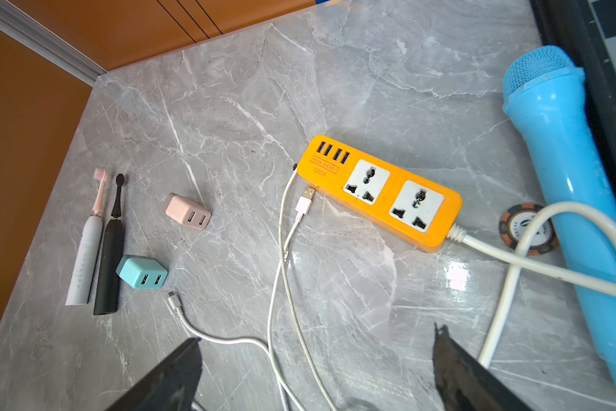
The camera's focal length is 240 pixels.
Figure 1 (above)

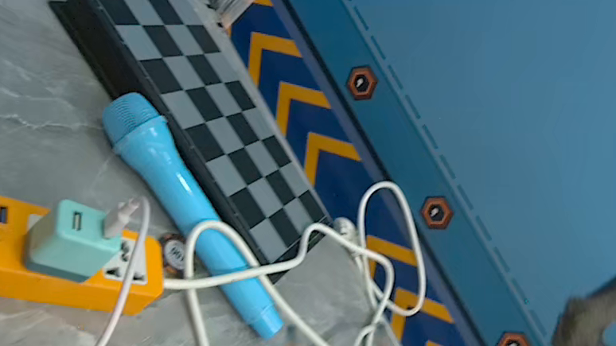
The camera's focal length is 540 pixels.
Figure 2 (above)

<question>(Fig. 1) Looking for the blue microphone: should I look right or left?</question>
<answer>right</answer>
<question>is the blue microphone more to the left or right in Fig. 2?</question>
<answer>left</answer>
